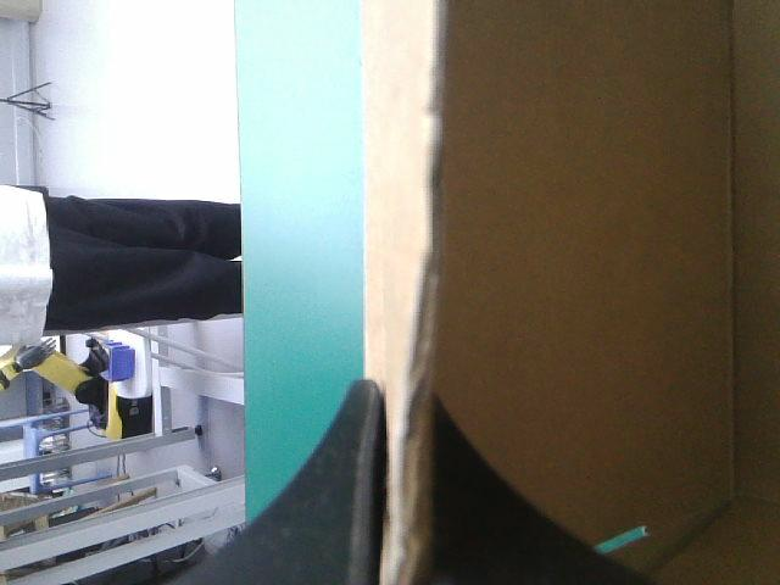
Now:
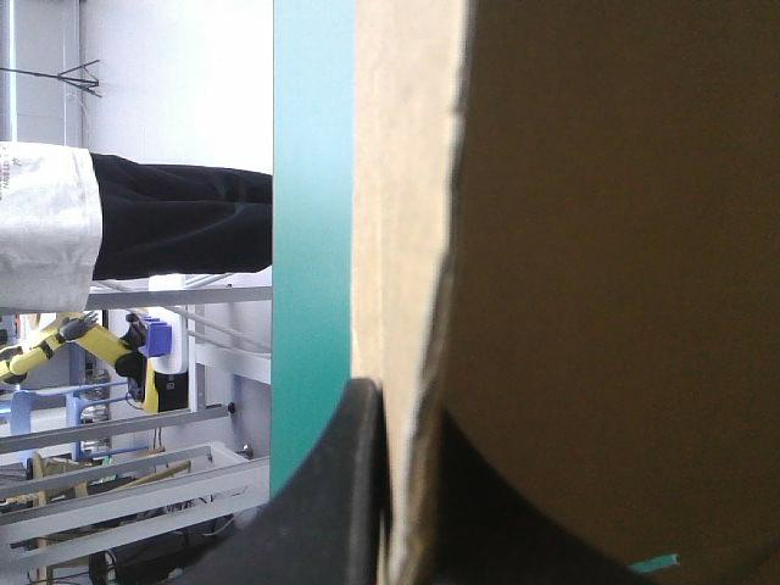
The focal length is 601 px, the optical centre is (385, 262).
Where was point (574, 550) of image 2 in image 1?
on the gripper
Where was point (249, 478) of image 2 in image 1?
[219, 500]
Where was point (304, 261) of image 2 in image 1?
[274, 276]
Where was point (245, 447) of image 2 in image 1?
[214, 470]
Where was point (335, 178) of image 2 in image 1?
[304, 195]
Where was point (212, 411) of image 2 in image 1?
[178, 434]
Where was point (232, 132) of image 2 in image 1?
[191, 151]
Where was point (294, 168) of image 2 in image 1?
[262, 187]
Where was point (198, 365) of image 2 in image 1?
[162, 387]
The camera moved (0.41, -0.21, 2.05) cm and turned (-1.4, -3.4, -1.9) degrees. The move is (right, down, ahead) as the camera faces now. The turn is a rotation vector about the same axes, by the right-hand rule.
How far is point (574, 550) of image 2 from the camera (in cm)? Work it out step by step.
Same point in image 1: it moves with the camera, so can't triangulate
Estimated depth ~ 6.3 cm
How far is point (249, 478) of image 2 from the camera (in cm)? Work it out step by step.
Same point in image 1: (219, 500)
Lens distortion: small
Corrected for the turn = (219, 500) rotated by (1.4, 3.4, 1.9) degrees = (251, 475)
Disparity in y = 475 - 478 = -3 px, too small to triangulate
Estimated depth ~ 206.3 cm
